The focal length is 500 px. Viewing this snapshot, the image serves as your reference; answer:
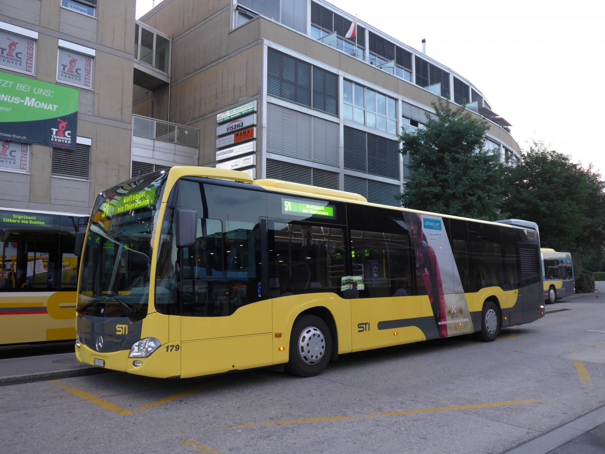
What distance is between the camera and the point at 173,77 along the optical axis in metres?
26.0

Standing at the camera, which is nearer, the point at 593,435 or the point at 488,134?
the point at 593,435

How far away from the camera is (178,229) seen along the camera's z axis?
6.12 metres

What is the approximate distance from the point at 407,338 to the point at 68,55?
1676 centimetres

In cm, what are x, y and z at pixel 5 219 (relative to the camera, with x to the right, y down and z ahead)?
(-571, -14, 962)

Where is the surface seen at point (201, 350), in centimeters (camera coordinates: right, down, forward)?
(-129, 158, 641)

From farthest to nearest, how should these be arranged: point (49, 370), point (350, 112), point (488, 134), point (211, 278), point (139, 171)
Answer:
1. point (488, 134)
2. point (350, 112)
3. point (139, 171)
4. point (49, 370)
5. point (211, 278)

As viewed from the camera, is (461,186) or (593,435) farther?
(461,186)

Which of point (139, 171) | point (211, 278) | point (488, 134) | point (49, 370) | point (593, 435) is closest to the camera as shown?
point (593, 435)

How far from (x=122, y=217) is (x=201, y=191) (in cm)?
118

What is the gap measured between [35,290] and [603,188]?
39.4 metres

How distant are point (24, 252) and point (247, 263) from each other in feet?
17.5

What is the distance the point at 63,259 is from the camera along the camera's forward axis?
10.2 meters

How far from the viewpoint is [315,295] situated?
7914 millimetres

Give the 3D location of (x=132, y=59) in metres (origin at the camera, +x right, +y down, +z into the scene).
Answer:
(-6.99, -6.86, 20.59)

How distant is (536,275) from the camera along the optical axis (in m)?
14.1

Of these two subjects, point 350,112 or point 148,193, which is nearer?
point 148,193

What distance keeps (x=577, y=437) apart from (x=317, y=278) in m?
4.11

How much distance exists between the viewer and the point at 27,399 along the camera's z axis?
626 cm

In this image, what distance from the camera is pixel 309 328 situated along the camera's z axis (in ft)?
25.6

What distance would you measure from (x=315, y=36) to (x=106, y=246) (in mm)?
23754

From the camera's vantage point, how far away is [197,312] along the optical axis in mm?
6410

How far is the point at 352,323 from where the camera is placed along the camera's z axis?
8484 mm
